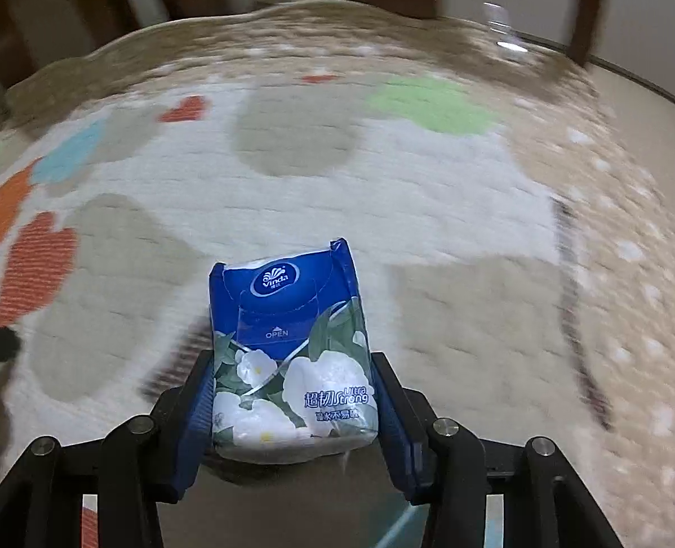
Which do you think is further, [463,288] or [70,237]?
[70,237]

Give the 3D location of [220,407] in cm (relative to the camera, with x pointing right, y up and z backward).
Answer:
(-3.4, -4.0, -9.4)

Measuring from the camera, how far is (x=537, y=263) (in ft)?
0.481

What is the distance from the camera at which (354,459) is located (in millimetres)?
111

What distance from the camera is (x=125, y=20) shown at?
227 mm

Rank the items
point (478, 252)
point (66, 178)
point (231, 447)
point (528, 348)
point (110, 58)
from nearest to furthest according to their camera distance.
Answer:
1. point (231, 447)
2. point (528, 348)
3. point (478, 252)
4. point (66, 178)
5. point (110, 58)

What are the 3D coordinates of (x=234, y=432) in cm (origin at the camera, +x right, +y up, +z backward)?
(-2.9, -4.7, -9.1)

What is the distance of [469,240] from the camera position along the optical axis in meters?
0.155

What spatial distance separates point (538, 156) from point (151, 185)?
24.2 centimetres

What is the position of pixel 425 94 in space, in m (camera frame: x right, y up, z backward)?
(0.067, 0.128, -0.221)

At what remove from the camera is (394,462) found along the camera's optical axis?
7.6 centimetres

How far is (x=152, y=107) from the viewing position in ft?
0.796

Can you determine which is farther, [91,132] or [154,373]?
[91,132]

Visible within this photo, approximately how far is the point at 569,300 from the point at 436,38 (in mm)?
236

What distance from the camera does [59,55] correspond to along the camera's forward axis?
23.2 cm

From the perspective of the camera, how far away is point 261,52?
25.5 centimetres

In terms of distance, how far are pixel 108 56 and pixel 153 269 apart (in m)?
0.257

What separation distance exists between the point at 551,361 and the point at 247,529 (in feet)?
0.448

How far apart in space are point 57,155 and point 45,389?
232 millimetres

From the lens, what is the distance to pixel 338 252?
122 mm

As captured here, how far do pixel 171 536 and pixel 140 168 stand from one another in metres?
0.215

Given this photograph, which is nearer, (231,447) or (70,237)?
(231,447)

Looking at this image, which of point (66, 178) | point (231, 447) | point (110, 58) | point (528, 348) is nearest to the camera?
point (231, 447)
